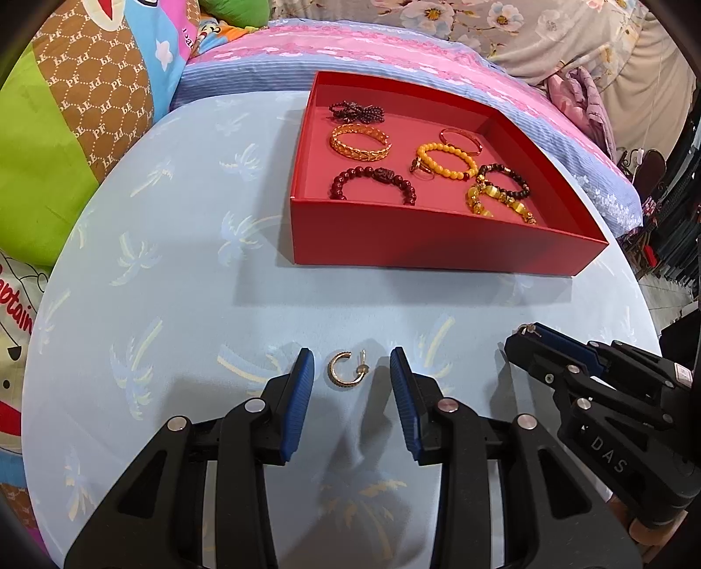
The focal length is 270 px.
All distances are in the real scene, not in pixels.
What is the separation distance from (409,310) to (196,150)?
9.36 inches

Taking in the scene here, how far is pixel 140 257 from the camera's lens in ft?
0.457

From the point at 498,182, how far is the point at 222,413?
30.2cm

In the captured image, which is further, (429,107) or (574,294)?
(429,107)

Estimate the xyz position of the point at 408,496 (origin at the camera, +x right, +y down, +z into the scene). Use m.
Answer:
(0.027, 0.100, 0.096)

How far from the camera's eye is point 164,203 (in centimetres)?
16.5

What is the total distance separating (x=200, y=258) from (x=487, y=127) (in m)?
0.372

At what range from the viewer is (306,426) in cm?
11.0

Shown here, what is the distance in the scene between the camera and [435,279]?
0.528ft

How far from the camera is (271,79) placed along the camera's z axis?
1.039ft

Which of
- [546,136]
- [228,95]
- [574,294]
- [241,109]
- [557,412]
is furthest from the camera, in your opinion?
[546,136]

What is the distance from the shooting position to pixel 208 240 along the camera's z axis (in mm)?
154

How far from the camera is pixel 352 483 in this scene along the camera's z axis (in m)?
0.098

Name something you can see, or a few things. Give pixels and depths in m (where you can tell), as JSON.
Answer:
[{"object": "light-blue palm-print tablecloth", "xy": [175, 272], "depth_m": 0.139}, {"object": "red tray", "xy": [438, 251], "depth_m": 0.146}, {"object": "gold hoop earring", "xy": [345, 371]}]

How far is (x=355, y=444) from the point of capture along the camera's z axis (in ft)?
0.355

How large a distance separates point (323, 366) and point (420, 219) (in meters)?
0.084

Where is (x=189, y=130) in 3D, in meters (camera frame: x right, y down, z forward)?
(-0.181, -0.174, 0.227)

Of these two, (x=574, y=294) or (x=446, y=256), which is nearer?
(x=446, y=256)
